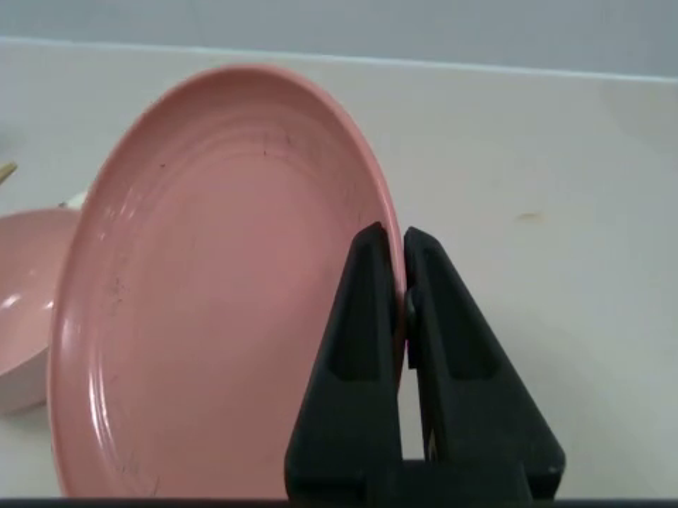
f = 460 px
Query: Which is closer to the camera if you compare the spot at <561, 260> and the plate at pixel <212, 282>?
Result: The plate at pixel <212, 282> is closer to the camera.
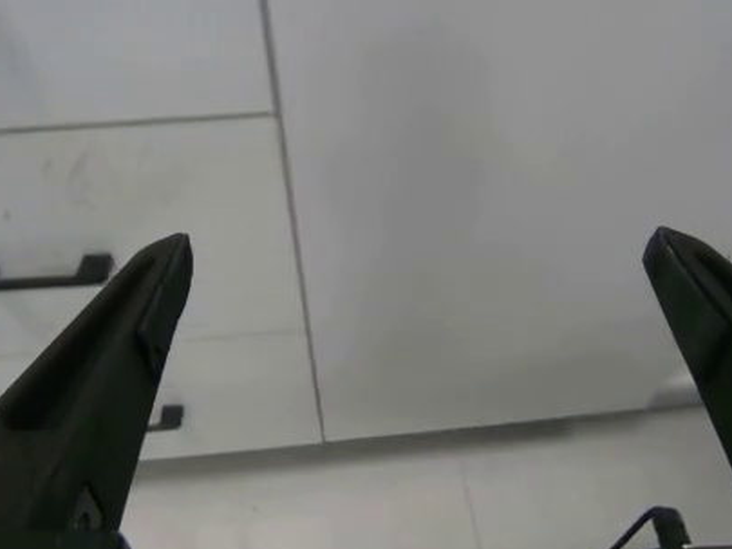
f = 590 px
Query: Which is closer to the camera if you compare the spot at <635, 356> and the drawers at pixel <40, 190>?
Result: The drawers at pixel <40, 190> is closer to the camera.
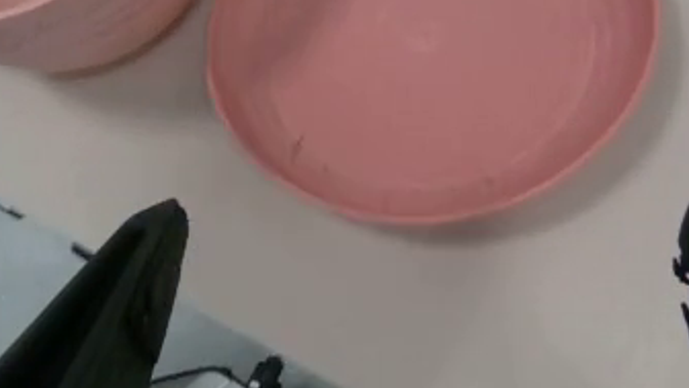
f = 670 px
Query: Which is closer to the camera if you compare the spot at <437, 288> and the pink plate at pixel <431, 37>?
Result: The spot at <437, 288> is closer to the camera.
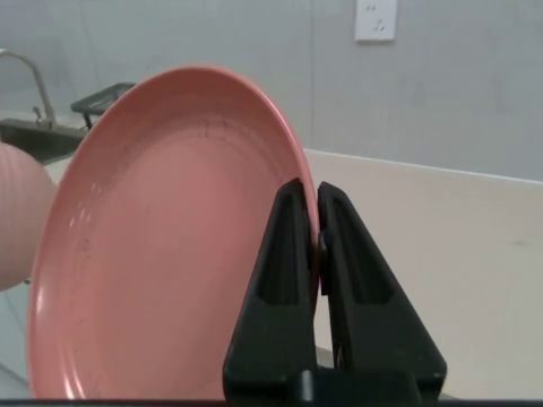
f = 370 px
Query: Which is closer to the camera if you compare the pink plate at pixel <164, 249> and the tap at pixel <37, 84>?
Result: The pink plate is closer to the camera.
